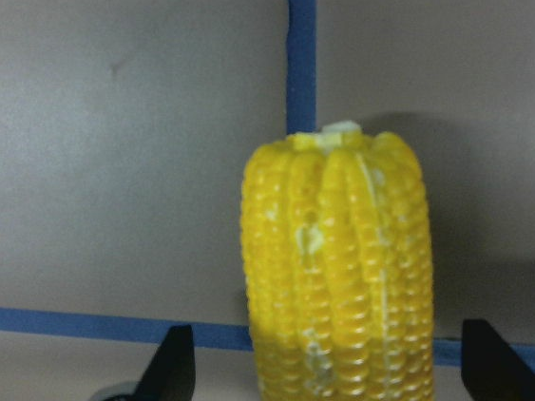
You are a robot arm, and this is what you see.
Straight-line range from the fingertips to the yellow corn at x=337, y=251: 68 mm.
